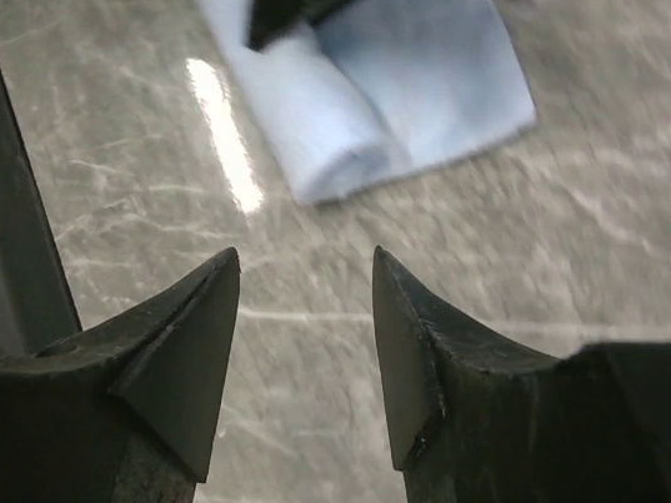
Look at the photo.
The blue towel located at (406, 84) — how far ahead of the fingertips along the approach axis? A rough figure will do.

~7 inches

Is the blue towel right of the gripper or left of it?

right

